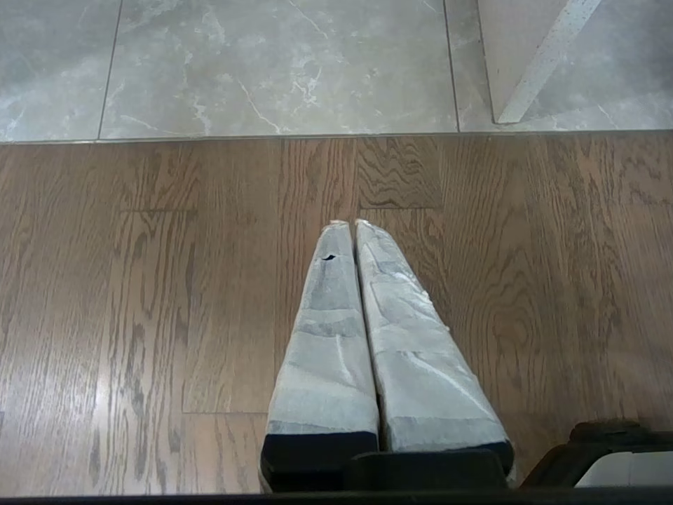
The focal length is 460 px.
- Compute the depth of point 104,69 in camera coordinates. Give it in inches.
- about 32 inches
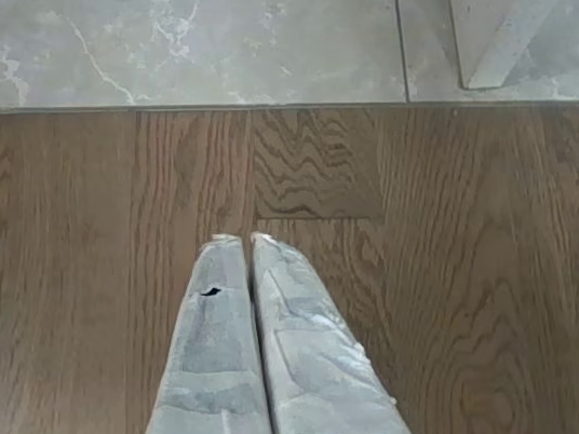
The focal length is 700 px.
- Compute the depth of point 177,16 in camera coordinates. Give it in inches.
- about 33 inches
